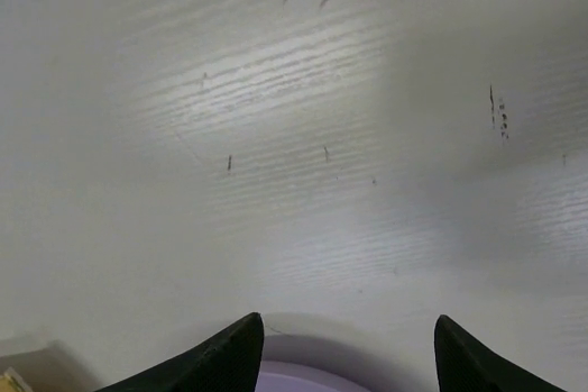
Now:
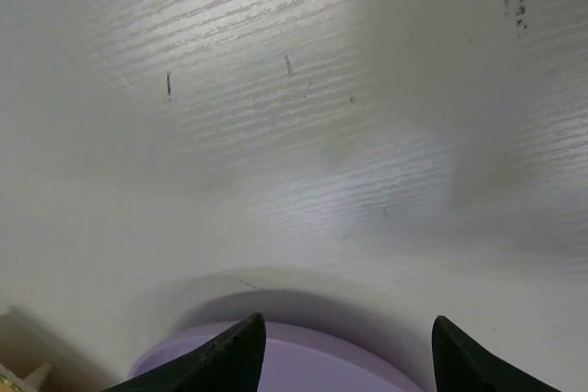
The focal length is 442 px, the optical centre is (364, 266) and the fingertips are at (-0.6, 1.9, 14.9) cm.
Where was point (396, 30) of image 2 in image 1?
[410, 135]
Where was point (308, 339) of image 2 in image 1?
[323, 379]
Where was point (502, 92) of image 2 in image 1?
[490, 182]
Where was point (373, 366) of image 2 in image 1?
out of view
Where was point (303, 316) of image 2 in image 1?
[319, 359]
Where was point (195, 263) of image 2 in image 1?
[228, 308]
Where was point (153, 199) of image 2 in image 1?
[201, 252]
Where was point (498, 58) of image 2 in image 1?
[487, 158]
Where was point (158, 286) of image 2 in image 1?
[190, 328]
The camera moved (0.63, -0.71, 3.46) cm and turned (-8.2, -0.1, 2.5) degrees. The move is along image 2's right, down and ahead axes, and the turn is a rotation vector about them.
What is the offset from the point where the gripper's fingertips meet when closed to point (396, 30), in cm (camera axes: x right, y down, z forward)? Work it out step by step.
In image 1: (410, 135)
Lens distortion: small
Without the rotation = (410, 135) rotated by (8.2, 0.1, -2.5) degrees = (406, 61)
Parallax in y = 61 - 30 = 31 px
Pixels from centre = 61 - 266 = -205 px
Depth = (focal length * move down - pixels from centre * move ahead) / parallax = (442 * (-0.71) - (-205) * 3.46) / 31 = (-313.82 - (-709.3)) / 31 = 395.48 / 31 = 12.8 cm
Right of the camera = (x - centre x) * depth / focal length = (396 - 364) * 12.8 / 442 = 0.9 cm
Down from the camera = (y - centre y) * depth / focal length = (30 - 266) * 12.8 / 442 = -6.8 cm
From the fingertips = (right, down, depth) - fingertips = (0.9, -6.8, 12.8) - (-0.6, 1.9, 14.9) = (1.5, -8.7, -2.1) cm
Is that point where the fingertips would close? no
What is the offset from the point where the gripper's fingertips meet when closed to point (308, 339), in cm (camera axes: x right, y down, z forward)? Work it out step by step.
In image 1: (323, 379)
Lens distortion: small
Without the rotation = (323, 379) rotated by (8.2, 0.1, -2.5) degrees = (328, 315)
Parallax in y = 315 - 339 = -24 px
Pixels from centre = 315 - 266 = 49 px
Depth = (focal length * move down - pixels from centre * move ahead) / parallax = (442 * (-0.71) - 49 * 3.46) / (-24) = (-313.82 - 169.54) / (-24) = -483.36 / (-24) = 20.1 cm
Right of the camera = (x - centre x) * depth / focal length = (308 - 364) * 20.1 / 442 = -2.5 cm
Down from the camera = (y - centre y) * depth / focal length = (339 - 266) * 20.1 / 442 = 3.3 cm
From the fingertips = (right, down, depth) - fingertips = (-2.5, 3.3, 20.1) - (-0.6, 1.9, 14.9) = (-1.9, 1.4, 5.2) cm
Is that point where the fingertips would close? no
